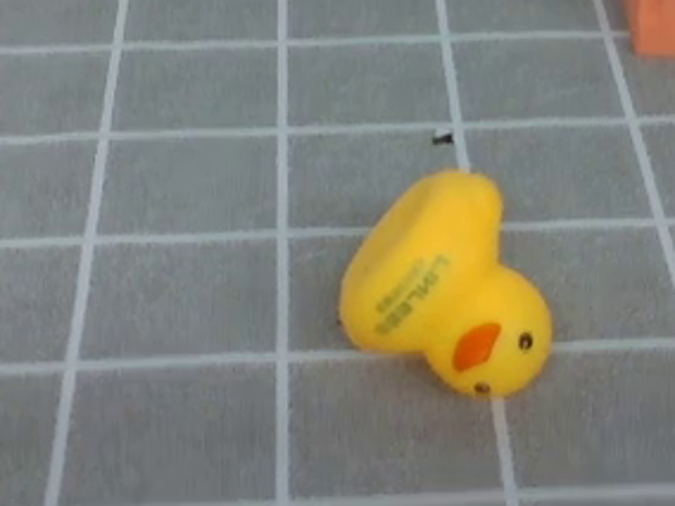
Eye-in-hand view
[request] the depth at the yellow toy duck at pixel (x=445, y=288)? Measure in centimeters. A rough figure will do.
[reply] approx. 32 centimetres
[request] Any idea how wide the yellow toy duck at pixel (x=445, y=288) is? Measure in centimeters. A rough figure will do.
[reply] approx. 5 centimetres
